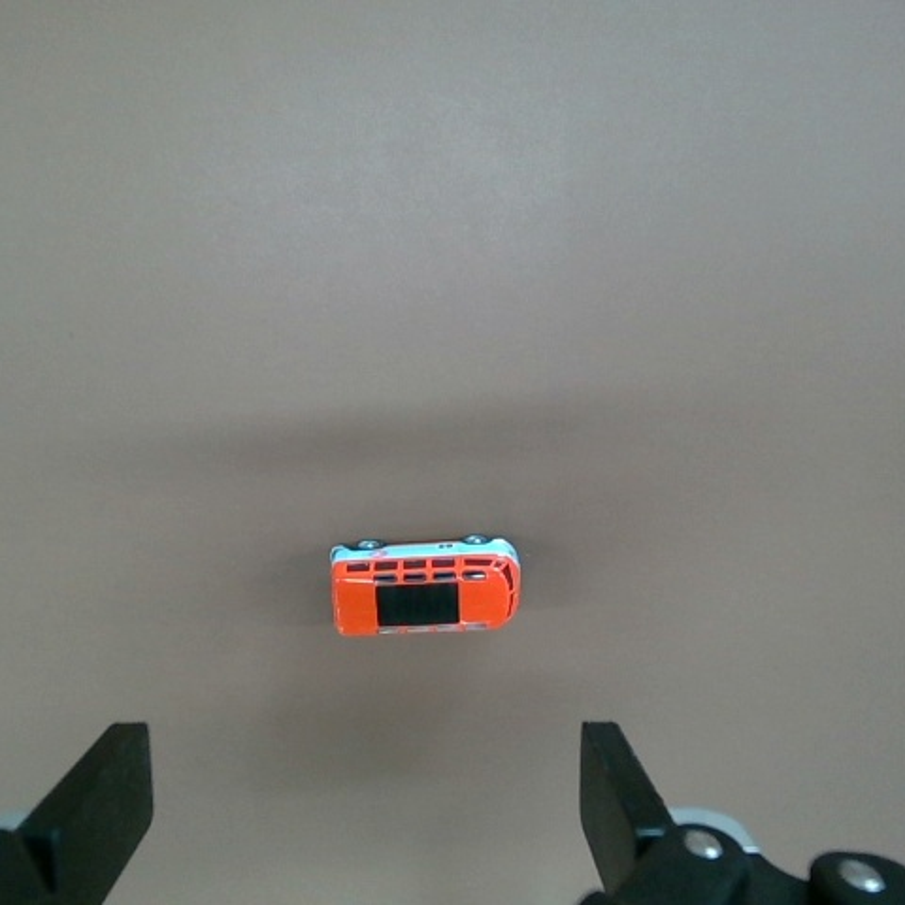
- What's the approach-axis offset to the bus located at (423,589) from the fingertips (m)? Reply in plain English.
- The bus located at (423,589) lies ahead of the gripper tips, along the gripper axis, by 0.281 meters.
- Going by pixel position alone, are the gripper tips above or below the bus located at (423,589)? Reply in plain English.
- The gripper tips appear below the bus located at (423,589) in the picture.
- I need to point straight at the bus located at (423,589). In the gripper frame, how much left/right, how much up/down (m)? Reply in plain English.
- The in-plane displacement from the gripper axis to the bus located at (423,589) amounts to 0.016 meters to the right and 0.041 meters down.
